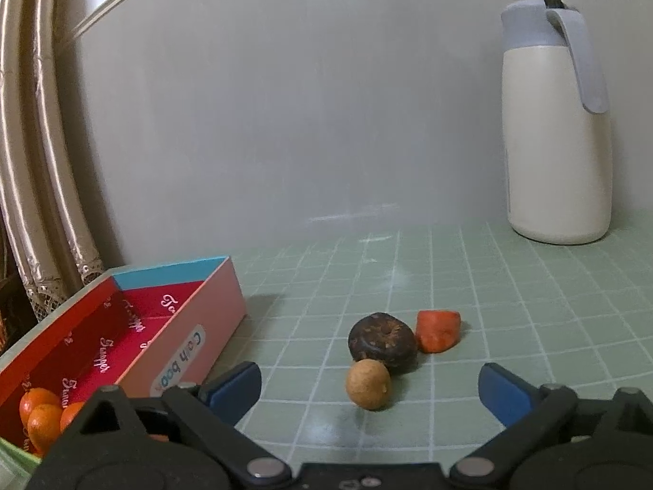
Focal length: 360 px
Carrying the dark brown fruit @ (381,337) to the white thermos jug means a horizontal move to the right in the frame.
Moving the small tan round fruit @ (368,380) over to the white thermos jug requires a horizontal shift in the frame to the right.
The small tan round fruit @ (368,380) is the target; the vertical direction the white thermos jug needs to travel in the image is down.
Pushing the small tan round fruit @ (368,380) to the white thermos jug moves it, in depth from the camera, farther
